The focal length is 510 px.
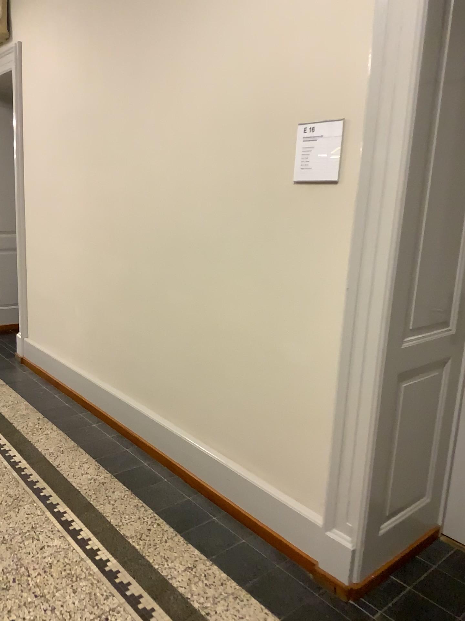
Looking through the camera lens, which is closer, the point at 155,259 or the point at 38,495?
the point at 38,495

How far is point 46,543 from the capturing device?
82.7 inches

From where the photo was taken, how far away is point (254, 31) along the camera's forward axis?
6.83 feet

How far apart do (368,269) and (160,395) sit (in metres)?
1.58

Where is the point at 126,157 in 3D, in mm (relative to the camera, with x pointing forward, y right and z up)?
(2916, -599, 827)

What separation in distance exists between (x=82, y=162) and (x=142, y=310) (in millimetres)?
1125

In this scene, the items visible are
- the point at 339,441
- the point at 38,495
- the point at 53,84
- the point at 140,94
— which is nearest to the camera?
the point at 339,441

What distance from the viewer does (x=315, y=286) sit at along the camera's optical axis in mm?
1971

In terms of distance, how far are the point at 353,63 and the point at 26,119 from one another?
9.61 feet

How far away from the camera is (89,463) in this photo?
9.00 feet

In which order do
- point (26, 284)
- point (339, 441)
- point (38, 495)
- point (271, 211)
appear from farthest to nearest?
point (26, 284)
point (38, 495)
point (271, 211)
point (339, 441)

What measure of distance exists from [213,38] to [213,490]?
2083mm

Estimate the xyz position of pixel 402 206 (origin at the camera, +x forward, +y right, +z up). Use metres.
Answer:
(1.69, 0.56, 0.32)

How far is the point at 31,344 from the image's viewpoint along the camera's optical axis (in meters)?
4.23

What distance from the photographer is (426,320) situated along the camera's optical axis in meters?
1.89

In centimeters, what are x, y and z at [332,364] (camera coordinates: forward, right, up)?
(195, 38, -23)

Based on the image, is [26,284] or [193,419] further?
[26,284]

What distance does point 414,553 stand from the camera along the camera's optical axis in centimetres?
216

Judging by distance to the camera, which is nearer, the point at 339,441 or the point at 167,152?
the point at 339,441

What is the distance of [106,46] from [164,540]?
104 inches

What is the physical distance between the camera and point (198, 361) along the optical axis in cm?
258

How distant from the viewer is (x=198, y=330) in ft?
8.38

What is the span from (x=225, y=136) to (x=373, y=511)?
5.40ft
